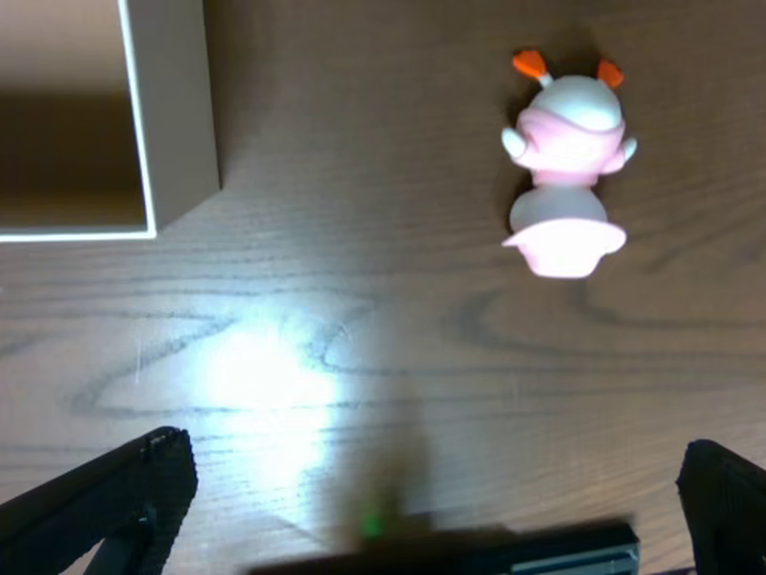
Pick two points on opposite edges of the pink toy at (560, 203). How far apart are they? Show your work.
Real size ≈ 10.3 cm
Opposite edges: (552, 277), (576, 78)
Apparent size = sqrt((576 - 552)^2 + (277 - 78)^2) = 200 px
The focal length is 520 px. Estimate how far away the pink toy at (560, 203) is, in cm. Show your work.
Distance = focal length * real size / apparent size = 520 * 10.3 / 200 = 26.8 cm
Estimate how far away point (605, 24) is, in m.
0.287
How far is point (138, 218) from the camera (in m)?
0.210
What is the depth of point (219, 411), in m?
0.323
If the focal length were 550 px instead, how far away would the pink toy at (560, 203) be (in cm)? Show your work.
Distance = focal length * real size / apparent size = 550 * 10.3 / 200 = 28.3 cm
